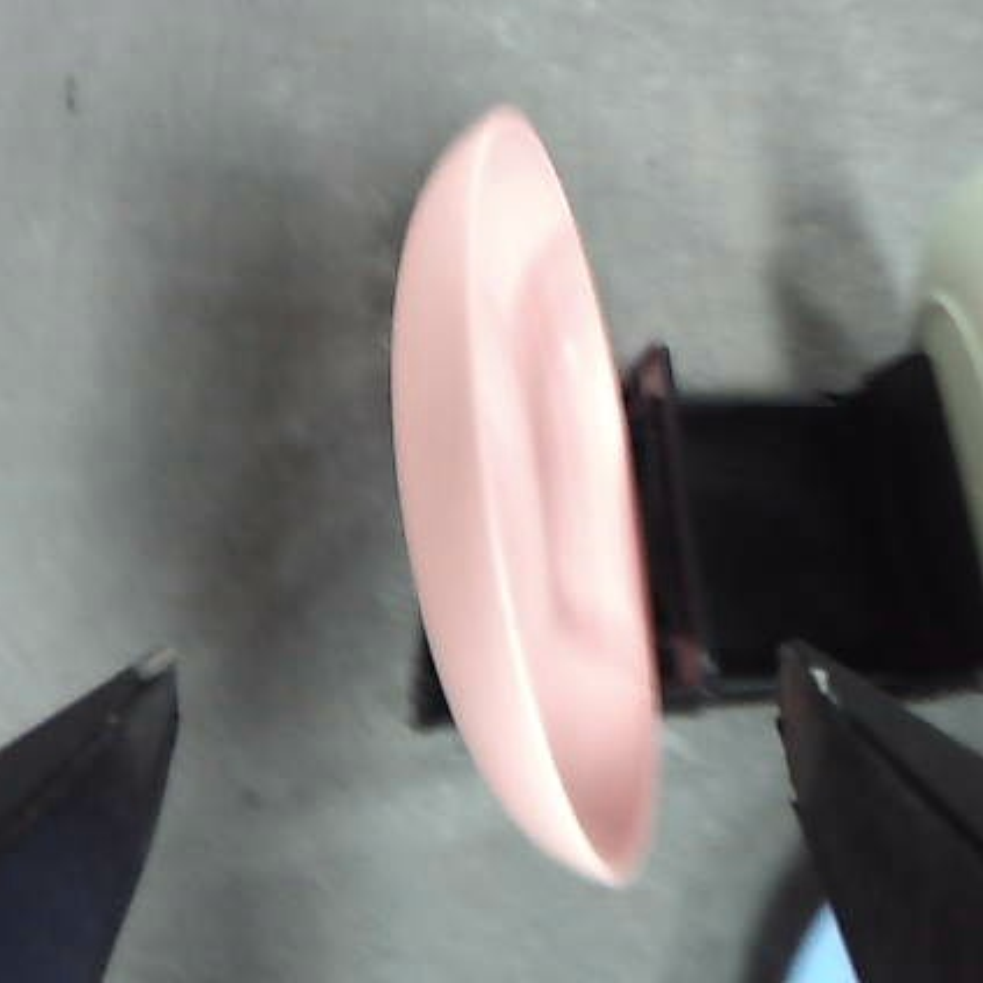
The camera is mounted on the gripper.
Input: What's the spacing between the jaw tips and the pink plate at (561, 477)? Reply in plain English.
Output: Straight-line range from the fingertips to the pink plate: 23.2 centimetres.
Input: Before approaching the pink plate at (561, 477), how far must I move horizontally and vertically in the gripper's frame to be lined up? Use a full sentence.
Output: In the gripper's frame, pointing the fingers straight at the pink plate at (561, 477) calls for a shift of 2.5 centimetres to the right and 6.9 centimetres down.
